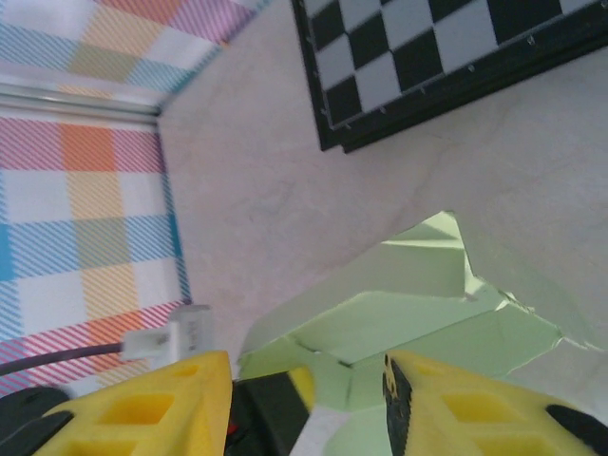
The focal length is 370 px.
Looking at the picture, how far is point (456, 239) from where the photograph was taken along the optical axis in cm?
17.6

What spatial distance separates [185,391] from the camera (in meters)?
0.070

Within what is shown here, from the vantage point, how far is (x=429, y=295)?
0.546 ft

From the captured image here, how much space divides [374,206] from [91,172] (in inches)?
21.26

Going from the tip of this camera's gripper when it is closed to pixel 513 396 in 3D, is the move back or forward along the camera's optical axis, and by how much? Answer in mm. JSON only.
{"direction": "back", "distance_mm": 26}

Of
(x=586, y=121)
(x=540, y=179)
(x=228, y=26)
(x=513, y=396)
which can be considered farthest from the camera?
(x=228, y=26)

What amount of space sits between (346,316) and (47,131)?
64.1cm

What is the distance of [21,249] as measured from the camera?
1.901ft

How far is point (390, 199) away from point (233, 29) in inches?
14.40

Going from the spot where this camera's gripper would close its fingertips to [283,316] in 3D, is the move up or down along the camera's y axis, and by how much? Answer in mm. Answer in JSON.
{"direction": "down", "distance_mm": 22}

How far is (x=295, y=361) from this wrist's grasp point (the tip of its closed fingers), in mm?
208

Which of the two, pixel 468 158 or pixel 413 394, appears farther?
pixel 468 158

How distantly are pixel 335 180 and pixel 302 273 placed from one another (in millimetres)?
129

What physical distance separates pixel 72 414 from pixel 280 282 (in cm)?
45.1

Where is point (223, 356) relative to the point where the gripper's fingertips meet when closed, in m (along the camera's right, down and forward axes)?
(-0.019, -0.005, -0.005)

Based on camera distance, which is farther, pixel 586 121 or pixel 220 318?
pixel 220 318

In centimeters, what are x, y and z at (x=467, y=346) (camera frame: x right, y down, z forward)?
(10.6, 7.4, 23.5)

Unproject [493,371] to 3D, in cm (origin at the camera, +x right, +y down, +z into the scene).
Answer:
(11.3, 8.3, 21.6)

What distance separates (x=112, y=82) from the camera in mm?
633

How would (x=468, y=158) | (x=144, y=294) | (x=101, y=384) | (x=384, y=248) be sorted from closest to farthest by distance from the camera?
(x=384, y=248) < (x=468, y=158) < (x=101, y=384) < (x=144, y=294)

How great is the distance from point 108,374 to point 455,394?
69.5 cm

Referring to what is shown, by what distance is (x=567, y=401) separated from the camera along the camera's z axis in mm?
288

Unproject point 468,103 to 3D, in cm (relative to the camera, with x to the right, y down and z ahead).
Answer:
(14.6, -10.9, 32.1)

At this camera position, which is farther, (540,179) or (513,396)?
(540,179)

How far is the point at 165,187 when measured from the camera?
0.768 m

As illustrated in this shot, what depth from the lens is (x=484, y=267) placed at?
16.3 centimetres

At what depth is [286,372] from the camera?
0.277 metres
